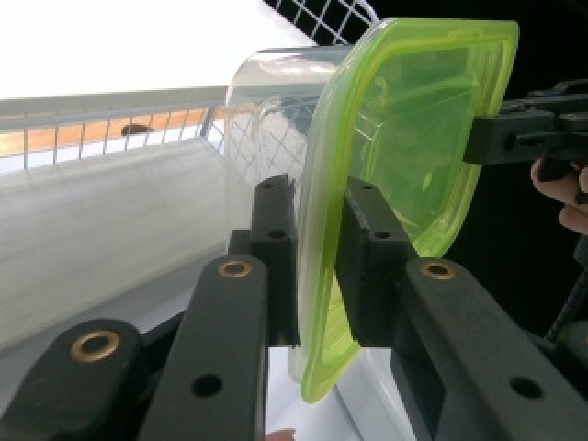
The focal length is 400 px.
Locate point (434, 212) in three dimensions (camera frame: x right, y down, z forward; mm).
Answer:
(75, -4, 213)

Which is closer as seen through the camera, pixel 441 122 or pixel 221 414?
pixel 221 414

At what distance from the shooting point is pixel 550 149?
0.198m

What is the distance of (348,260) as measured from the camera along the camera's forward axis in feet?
0.313

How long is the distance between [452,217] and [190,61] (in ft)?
0.593

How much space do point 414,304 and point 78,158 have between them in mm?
413

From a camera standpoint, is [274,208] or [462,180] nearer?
[274,208]

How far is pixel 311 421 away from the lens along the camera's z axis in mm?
337

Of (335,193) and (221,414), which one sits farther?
(335,193)

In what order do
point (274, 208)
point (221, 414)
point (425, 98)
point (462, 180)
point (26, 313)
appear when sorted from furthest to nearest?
point (26, 313) > point (462, 180) > point (425, 98) > point (274, 208) > point (221, 414)

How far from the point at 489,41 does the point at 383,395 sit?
258 mm

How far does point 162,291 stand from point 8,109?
0.230m

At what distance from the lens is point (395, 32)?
110 mm

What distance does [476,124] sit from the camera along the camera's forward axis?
0.192 metres

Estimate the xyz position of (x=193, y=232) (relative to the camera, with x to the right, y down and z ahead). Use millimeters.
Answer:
(-102, 12, 406)

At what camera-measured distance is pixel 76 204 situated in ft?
1.189

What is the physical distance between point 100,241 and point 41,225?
0.048 metres

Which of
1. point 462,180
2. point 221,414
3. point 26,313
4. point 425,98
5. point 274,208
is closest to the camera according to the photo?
point 221,414

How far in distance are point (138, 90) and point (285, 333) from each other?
16.2 centimetres

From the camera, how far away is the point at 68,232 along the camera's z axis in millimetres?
340

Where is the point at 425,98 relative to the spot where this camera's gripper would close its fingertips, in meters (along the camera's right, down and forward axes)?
(0.057, -0.051, 0.074)

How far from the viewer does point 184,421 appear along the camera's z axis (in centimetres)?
4.7

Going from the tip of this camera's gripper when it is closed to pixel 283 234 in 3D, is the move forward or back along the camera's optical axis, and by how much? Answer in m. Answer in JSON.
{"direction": "back", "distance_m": 0.020}

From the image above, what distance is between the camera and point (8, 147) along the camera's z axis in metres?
0.366

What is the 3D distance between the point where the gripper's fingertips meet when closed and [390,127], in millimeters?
95

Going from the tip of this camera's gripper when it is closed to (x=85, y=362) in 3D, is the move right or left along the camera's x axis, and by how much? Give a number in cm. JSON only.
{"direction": "left", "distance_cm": 3.3}

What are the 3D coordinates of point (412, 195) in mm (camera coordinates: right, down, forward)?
(60, -13, 205)
